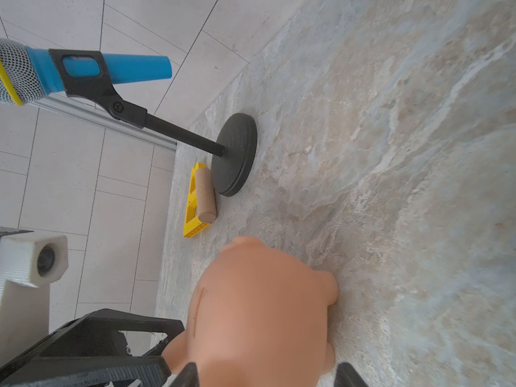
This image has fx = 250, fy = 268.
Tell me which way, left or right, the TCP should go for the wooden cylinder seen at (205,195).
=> left
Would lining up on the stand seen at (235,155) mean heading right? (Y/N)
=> N
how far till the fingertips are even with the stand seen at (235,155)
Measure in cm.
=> 30.0 centimeters
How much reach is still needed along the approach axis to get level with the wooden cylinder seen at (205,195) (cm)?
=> 33.1 centimeters
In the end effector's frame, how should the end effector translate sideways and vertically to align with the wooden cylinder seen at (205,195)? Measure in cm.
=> left: 10.5 centimeters, down: 4.9 centimeters
